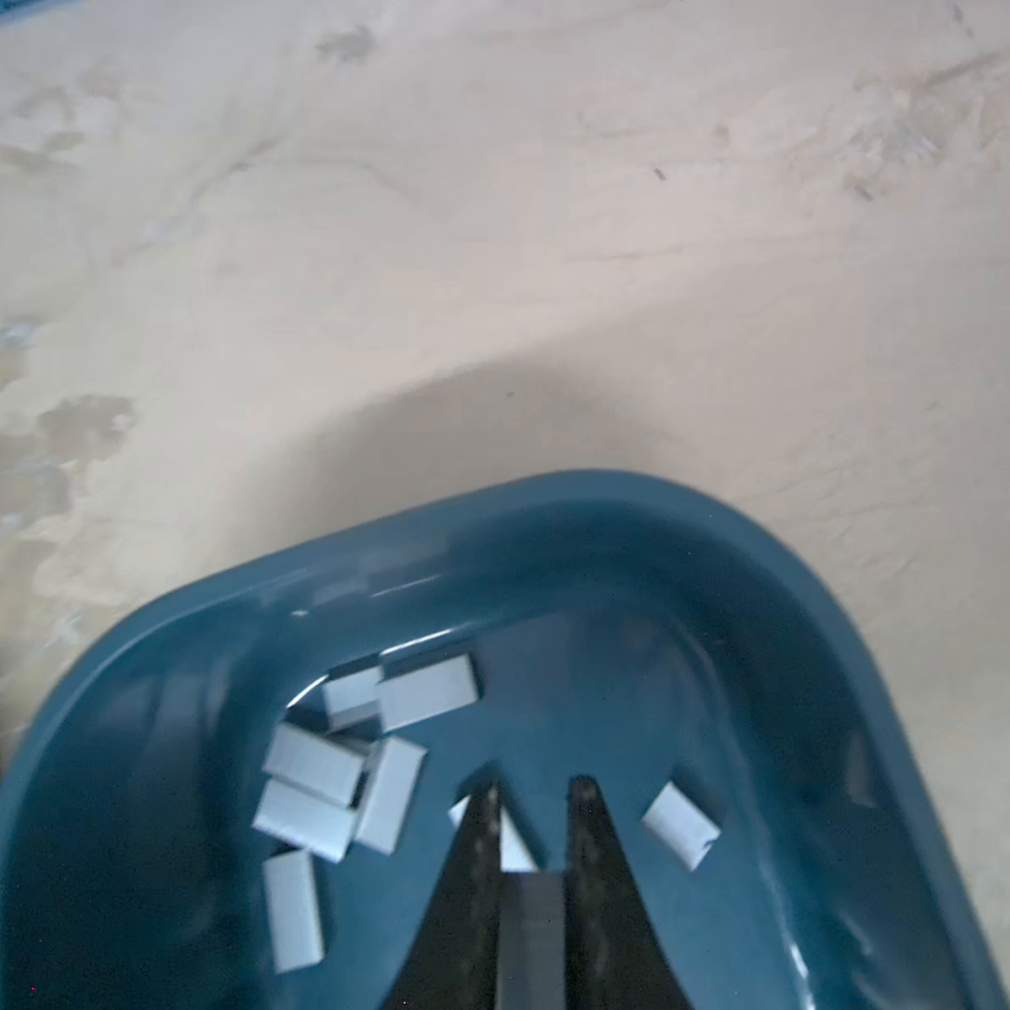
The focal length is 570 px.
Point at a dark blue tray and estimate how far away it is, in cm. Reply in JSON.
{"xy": [668, 654], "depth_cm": 15.5}
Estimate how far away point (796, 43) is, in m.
0.196
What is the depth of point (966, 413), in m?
0.164
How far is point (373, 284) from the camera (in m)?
0.196
